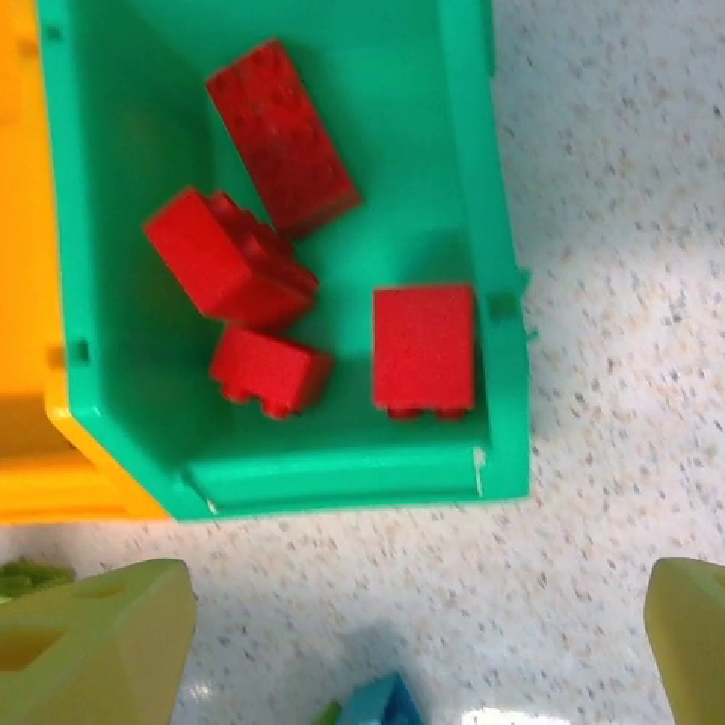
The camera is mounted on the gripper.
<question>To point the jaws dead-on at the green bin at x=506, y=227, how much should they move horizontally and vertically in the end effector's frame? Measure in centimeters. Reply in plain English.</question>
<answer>Move 2.1 cm to the right and 4.0 cm up.</answer>
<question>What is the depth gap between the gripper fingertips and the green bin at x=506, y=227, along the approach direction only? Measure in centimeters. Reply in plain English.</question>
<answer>7.3 cm ahead.</answer>
